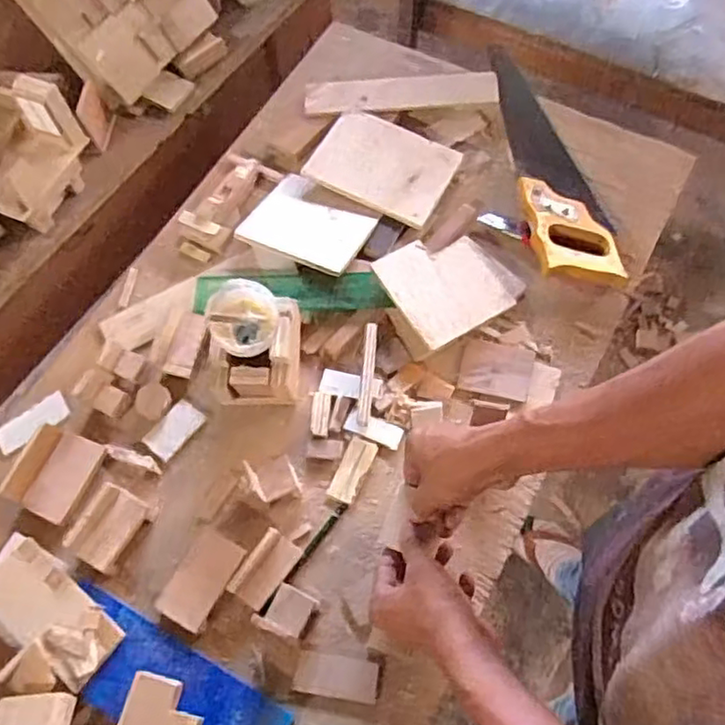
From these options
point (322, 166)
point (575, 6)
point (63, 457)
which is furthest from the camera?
point (575, 6)

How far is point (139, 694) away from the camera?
1.851 ft

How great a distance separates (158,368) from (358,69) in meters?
0.498

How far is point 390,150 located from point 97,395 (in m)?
0.443

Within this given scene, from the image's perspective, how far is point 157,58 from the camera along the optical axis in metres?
0.857

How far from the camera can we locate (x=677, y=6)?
1981mm

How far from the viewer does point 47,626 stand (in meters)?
0.594

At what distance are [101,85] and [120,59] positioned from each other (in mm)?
41

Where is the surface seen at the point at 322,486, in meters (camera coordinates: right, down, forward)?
(-0.040, 0.125, 0.667)

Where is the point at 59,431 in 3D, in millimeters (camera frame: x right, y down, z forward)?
(-312, 71, 682)

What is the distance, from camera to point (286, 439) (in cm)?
70.0

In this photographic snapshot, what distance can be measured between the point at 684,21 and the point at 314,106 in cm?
164.5

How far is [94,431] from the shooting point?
27.28 inches

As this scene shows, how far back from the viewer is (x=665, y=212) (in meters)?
0.779

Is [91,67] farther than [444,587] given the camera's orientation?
Yes

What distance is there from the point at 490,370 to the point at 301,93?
1.533 feet

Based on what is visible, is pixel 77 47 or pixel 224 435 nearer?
pixel 224 435

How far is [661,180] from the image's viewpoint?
803mm

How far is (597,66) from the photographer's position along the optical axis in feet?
5.256

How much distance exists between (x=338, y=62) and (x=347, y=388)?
0.476m

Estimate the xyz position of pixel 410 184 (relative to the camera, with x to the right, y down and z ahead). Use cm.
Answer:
(5.7, -21.1, 78.7)

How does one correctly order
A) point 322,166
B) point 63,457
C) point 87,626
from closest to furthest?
point 87,626, point 63,457, point 322,166
